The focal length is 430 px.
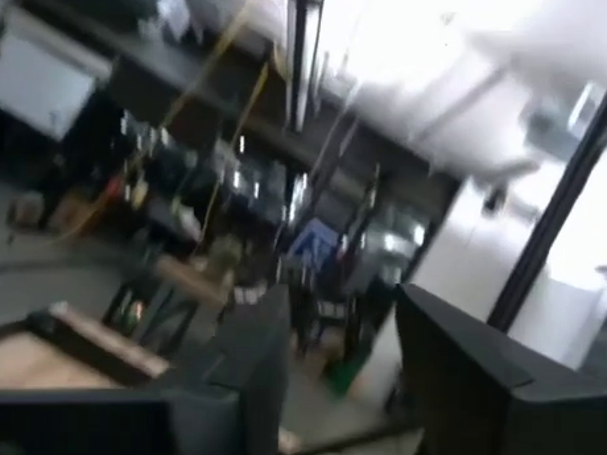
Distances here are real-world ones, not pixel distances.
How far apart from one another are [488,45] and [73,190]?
4.226 m

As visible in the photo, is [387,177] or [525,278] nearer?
[525,278]

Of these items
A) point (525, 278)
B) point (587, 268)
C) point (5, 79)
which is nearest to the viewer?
point (525, 278)

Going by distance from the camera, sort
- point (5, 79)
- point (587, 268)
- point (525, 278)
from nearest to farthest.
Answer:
1. point (525, 278)
2. point (587, 268)
3. point (5, 79)

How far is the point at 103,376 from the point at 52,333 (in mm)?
127

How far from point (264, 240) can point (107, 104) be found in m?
2.284

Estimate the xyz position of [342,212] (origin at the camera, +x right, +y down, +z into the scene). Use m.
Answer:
(0.430, -0.161, 4.744)

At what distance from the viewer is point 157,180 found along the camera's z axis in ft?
15.235

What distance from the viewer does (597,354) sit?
4.004m

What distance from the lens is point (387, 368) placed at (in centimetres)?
470.2

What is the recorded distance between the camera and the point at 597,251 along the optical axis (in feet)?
12.207

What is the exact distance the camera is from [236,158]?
4.724 metres

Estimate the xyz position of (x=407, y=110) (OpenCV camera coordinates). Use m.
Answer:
(1.030, -1.169, 4.254)

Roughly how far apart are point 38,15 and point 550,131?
202.84 inches

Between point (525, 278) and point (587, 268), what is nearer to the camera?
point (525, 278)

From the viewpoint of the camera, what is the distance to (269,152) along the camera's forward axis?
4750 mm

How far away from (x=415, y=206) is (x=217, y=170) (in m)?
2.235

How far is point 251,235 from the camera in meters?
4.658

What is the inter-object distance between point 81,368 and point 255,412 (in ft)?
2.597

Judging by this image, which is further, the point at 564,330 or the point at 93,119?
the point at 93,119

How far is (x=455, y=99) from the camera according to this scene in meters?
3.711

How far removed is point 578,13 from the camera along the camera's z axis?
241.3cm

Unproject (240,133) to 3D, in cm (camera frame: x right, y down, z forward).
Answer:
(-69.4, -103.7, 473.8)
